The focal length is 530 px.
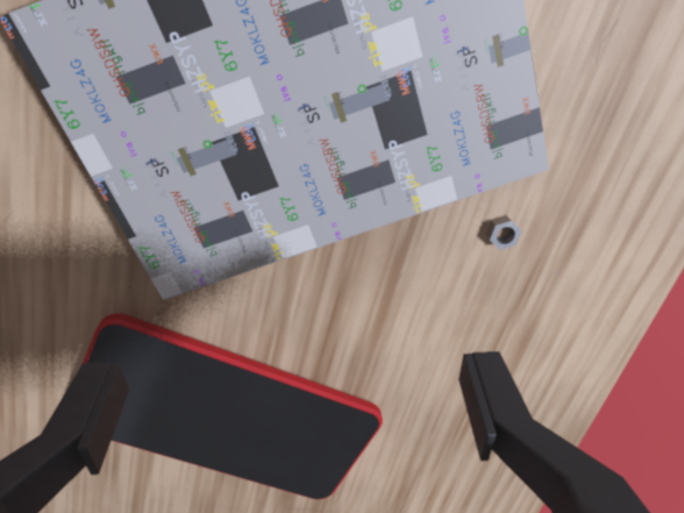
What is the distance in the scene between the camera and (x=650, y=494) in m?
0.35

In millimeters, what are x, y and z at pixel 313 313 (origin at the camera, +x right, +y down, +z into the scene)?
(-14, 28, 259)

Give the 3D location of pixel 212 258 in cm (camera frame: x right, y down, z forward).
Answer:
(-5.5, 0.1, 22.5)

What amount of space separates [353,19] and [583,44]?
0.315 ft

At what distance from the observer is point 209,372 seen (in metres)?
0.26

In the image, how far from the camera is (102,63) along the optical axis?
0.19 metres

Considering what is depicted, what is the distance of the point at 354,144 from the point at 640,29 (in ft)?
0.41

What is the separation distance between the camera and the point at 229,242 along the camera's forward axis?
22.2 cm

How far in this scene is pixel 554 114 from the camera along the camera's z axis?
0.23m

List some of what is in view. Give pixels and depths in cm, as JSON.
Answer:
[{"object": "phone", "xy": [232, 410], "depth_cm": 27.1}, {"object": "nut", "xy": [508, 237], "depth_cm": 24.7}, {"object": "book", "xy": [283, 111], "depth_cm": 20.1}]

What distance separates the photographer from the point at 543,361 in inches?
11.21

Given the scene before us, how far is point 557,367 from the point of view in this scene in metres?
0.29

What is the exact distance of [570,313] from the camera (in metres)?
0.27
